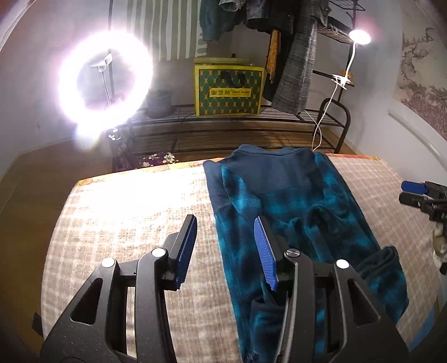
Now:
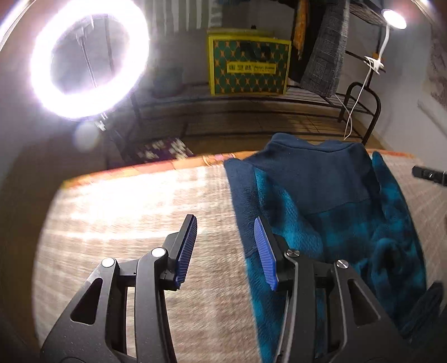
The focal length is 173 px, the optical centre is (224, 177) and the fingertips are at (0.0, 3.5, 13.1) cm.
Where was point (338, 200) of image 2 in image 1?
[283, 186]
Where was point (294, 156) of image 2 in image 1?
[252, 159]
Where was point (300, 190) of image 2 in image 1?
[254, 179]
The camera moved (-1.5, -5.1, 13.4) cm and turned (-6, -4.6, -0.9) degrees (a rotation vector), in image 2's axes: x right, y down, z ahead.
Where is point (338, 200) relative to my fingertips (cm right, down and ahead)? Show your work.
In image 1: (283, 186)
Lens distortion: too large to triangulate
Estimated depth ≈ 21.4 cm
Right of the camera ≈ 17.0 cm
Down from the camera ≈ 3.4 cm
Offset = (right, down, depth) − fingertips = (17.0, 3.4, 21.4) − (0.0, 3.5, 13.1) = (17.0, -0.1, 8.3) cm
Between the fingers? no
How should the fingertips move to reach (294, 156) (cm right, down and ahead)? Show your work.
In image 1: (252, 159)
Lens distortion: too large to triangulate
Estimated depth ≈ 27.2 cm
Right of the camera ≈ 11.7 cm
Down from the camera ≈ -3.6 cm
Offset = (right, down, depth) − fingertips = (11.7, -3.6, 27.2) − (0.0, 3.5, 13.1) = (11.7, -7.1, 14.1) cm
Between the fingers? no
